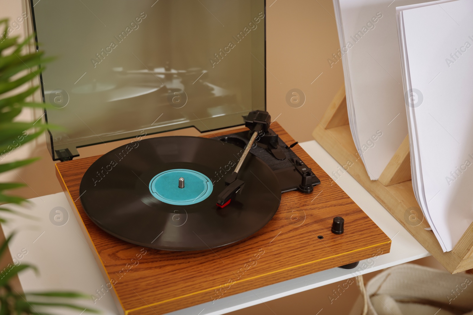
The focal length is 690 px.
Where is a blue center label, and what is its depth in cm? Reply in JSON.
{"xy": [177, 194], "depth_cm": 108.1}
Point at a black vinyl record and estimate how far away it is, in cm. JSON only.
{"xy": [171, 208], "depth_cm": 103.9}
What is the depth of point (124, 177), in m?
1.097
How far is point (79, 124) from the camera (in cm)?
130.6
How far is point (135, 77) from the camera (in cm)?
134.9
